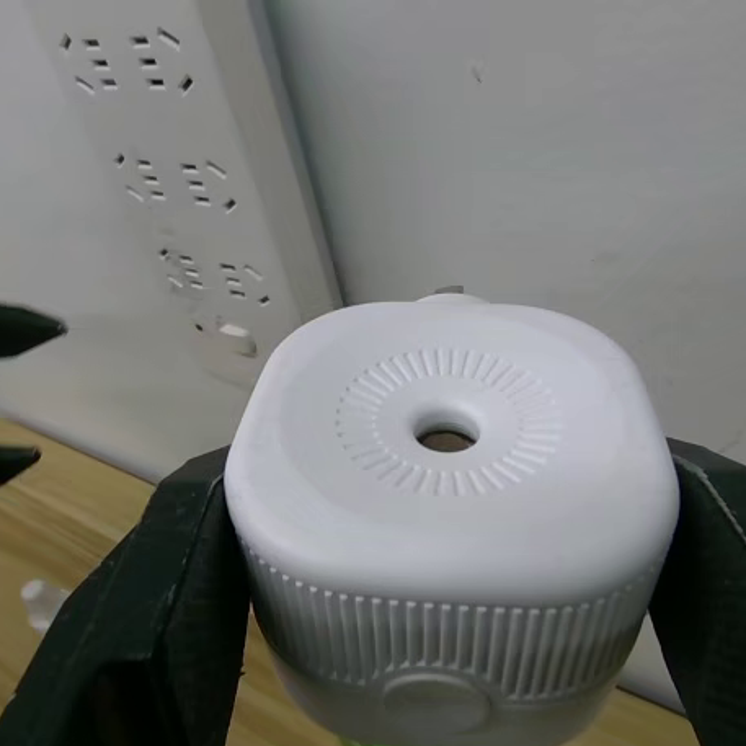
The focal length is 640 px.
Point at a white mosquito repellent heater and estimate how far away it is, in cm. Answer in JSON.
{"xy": [452, 490], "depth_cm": 7.4}
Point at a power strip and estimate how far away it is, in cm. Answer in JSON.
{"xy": [173, 82], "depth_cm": 21.4}
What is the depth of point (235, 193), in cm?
23.2
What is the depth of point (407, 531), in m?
0.068
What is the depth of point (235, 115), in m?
0.209
